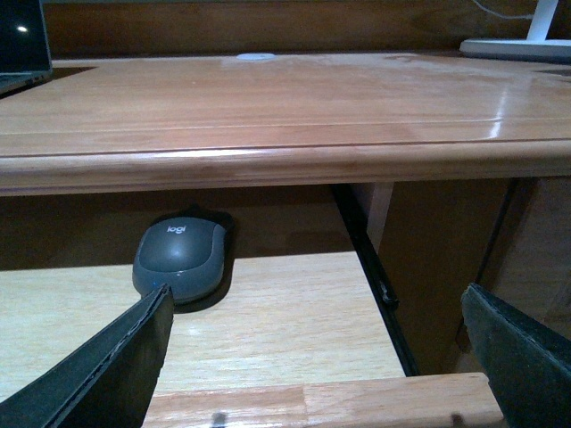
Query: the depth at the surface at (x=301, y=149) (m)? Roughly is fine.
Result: 0.22 meters
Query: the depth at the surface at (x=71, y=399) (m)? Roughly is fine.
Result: 0.06 meters
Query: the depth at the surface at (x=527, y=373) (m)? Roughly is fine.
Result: 0.08 meters
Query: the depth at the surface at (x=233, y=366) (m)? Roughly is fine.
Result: 0.18 meters
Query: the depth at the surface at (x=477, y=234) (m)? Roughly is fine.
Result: 0.31 meters
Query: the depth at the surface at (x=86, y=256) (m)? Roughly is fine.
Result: 0.26 meters
